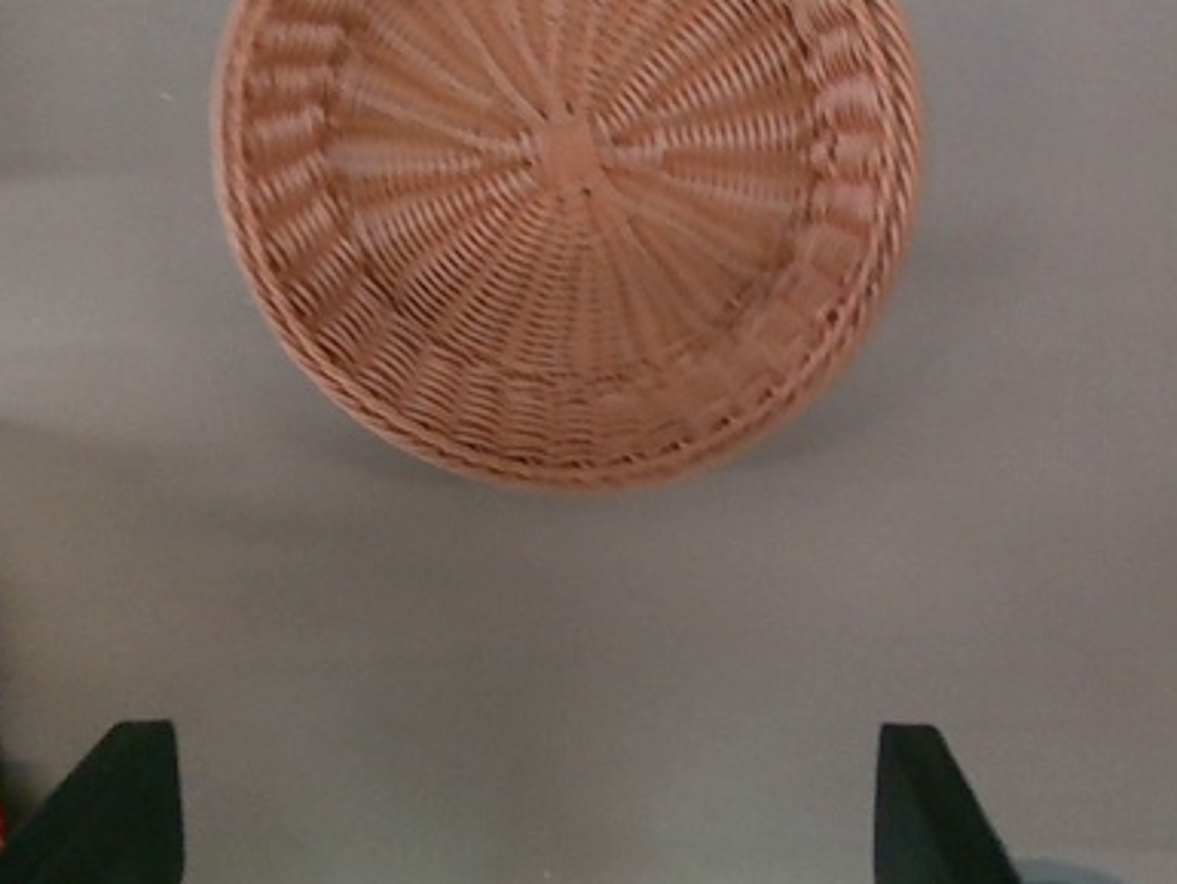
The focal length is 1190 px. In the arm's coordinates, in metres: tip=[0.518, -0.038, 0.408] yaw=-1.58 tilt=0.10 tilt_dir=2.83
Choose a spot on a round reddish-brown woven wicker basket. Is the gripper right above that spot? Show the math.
Round reddish-brown woven wicker basket: at (573, 114)
Spot straight below the gripper: (619, 250)
Offset right in the picture: about -0.020 m
Offset up in the picture: about 0.061 m
Picture right, in the arm's axes = (cos(yaw), sin(yaw)) = (cos(-1.58), sin(-1.58)) = (-0.009, -1.000)
Picture up, in the arm's axes = (-sin(yaw), cos(yaw)) = (1.000, -0.009)
Move = offset right * picture right + offset up * picture up = -0.020 * (-0.009, -1.000) + 0.061 * (1.000, -0.009) = (0.061, 0.019) m
Goal = tip + move = (0.518, -0.038) + (0.061, 0.019) = (0.579, -0.019) m
Distance to move = sqrt(0.061^2 + 0.019^2) = 0.064 m
Lined up (within 0.02 m)? 0.064 >= 0.02, so no
